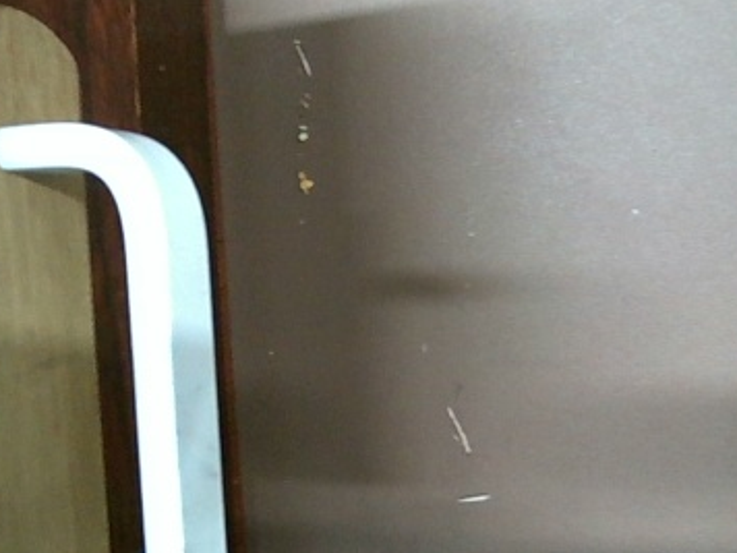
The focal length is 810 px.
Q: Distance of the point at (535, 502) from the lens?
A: 266 mm.
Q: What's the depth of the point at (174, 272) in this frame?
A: 136 mm.
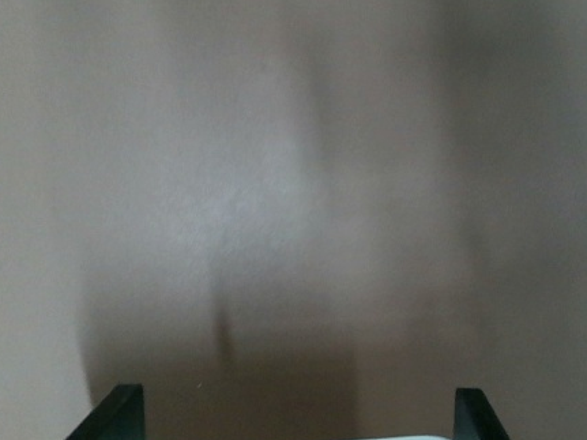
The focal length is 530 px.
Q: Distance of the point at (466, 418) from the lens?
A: 131 mm.
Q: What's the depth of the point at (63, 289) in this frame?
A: 356 mm.
